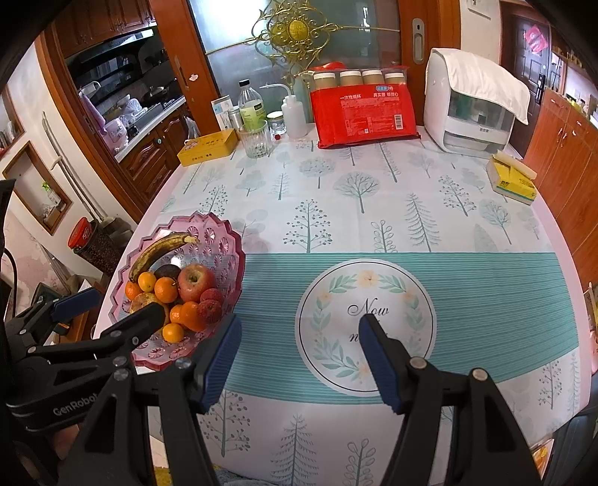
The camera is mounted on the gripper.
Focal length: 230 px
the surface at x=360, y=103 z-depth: 456 millimetres.
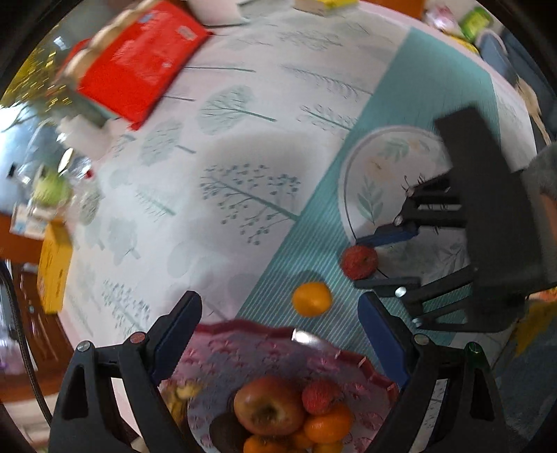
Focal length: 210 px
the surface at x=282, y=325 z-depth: 202 millimetres.
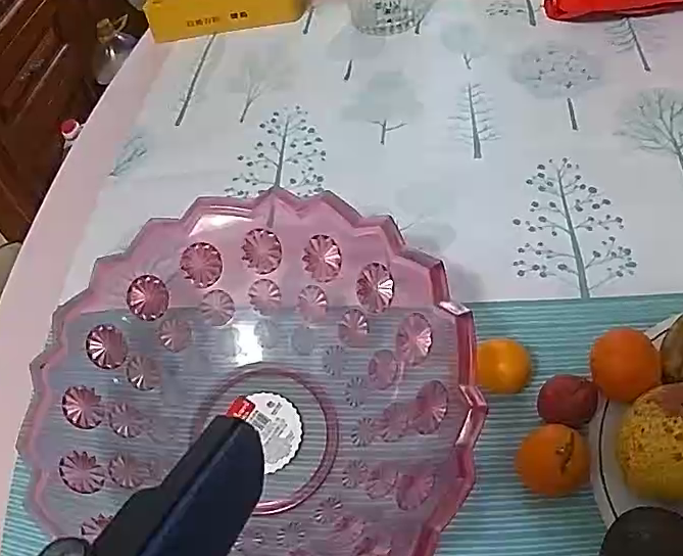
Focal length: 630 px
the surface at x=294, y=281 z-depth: 409 millimetres.
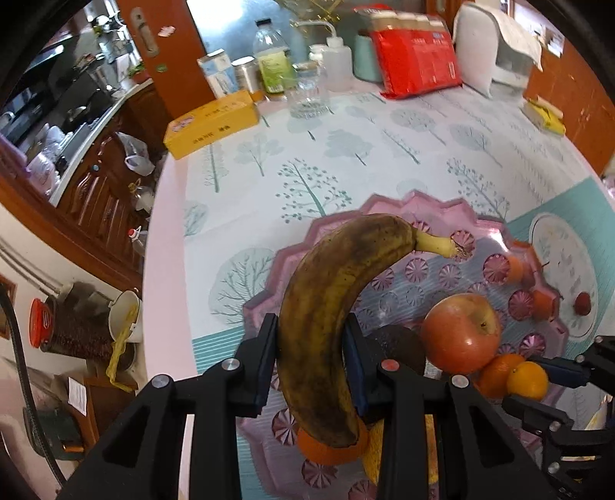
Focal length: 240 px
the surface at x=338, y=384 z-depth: 99 millimetres.
